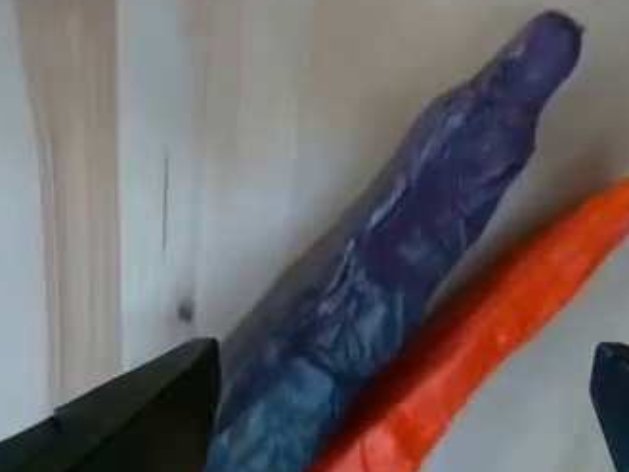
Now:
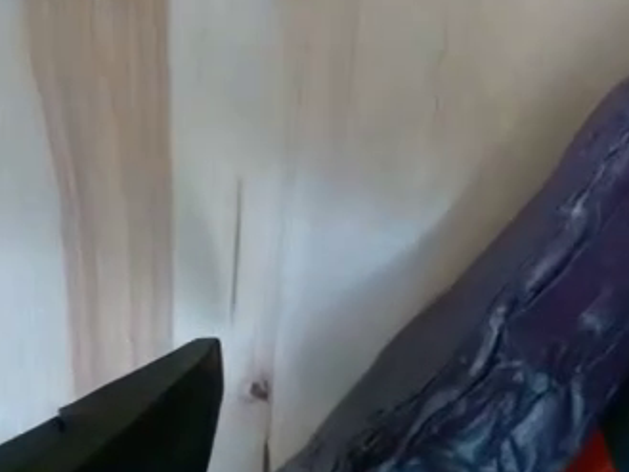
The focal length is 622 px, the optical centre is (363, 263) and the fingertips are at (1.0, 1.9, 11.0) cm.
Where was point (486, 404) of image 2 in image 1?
[338, 306]
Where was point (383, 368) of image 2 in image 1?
[270, 289]
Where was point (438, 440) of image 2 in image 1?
[305, 331]
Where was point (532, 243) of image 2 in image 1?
[372, 200]
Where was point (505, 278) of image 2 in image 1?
[356, 222]
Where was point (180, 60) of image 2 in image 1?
[124, 74]
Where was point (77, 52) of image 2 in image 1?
[55, 67]
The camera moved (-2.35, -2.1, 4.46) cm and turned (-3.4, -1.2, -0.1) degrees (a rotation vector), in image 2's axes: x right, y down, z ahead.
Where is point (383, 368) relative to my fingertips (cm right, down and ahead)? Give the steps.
Match in image 1: (270, 289)
Lens distortion: small
Corrected for the turn = (270, 289) rotated by (3.4, 1.2, 0.1) degrees = (283, 252)
Shift in y = 252 - 368 = -116 px
Pixels from centre = 252 - 263 = -11 px
Depth = (focal length * move down - pixels from centre * move ahead) / shift = (622 * (-2.1) - (-11) * 4.46) / (-116) = (-1306.2 - (-49.06)) / (-116) = -1257.14 / (-116) = 10.8 cm
Right of the camera = (x - centre x) * depth / focal length = (383 - 363) * 10.8 / 622 = 0.3 cm
Down from the camera = (y - centre y) * depth / focal length = (368 - 263) * 10.8 / 622 = 1.8 cm
Offset = (right, down, depth) - fingertips = (0.3, 1.8, 10.8) - (1.0, 1.9, 11.0) = (-0.7, -0.1, -0.2) cm
Between the fingers? yes
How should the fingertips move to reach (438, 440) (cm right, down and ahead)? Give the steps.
Match in image 1: (305, 331)
Lens distortion: small
Corrected for the turn = (305, 331) rotated by (3.4, 1.2, 0.1) degrees = (318, 294)
Shift in y = 294 - 440 = -146 px
Pixels from centre = 294 - 263 = 31 px
Depth = (focal length * move down - pixels from centre * move ahead) / shift = (622 * (-2.1) - 31 * 4.46) / (-146) = (-1306.2 - 138.26) / (-146) = -1444.46 / (-146) = 9.9 cm
Right of the camera = (x - centre x) * depth / focal length = (438 - 363) * 9.9 / 622 = 1.2 cm
Down from the camera = (y - centre y) * depth / focal length = (440 - 263) * 9.9 / 622 = 2.8 cm
Offset = (right, down, depth) - fingertips = (1.2, 2.8, 9.9) - (1.0, 1.9, 11.0) = (0.2, 0.9, -1.1) cm
Between the fingers? yes
